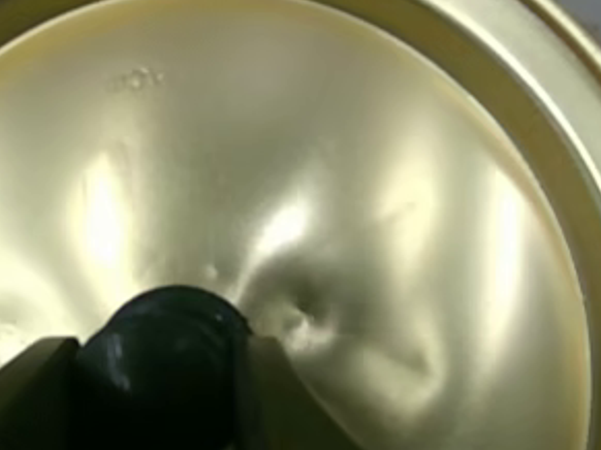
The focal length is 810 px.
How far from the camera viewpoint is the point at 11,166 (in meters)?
0.154

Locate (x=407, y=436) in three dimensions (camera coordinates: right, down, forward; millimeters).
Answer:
(19, 38, 148)

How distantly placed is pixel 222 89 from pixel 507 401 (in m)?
0.077

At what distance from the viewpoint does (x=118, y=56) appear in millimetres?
151

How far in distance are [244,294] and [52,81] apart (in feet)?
0.182

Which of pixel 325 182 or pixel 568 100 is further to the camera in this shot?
pixel 325 182

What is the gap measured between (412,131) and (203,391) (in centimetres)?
5.9

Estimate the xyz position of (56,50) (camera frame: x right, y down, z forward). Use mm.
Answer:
(-47, -34, 151)

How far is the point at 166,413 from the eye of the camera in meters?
0.122

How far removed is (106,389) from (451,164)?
0.070 m

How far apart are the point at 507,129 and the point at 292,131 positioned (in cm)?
3.9

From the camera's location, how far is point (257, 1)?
14.7cm

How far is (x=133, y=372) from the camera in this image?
0.123m

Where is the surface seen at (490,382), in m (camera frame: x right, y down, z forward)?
(0.033, 0.028, 0.147)

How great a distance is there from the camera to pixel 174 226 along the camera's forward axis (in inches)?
6.04

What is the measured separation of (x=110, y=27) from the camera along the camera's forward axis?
15.0 cm

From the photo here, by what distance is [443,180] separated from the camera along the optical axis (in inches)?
5.77

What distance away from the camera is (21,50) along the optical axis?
0.151m

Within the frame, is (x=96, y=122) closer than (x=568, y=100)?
No

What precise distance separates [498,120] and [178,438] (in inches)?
2.91
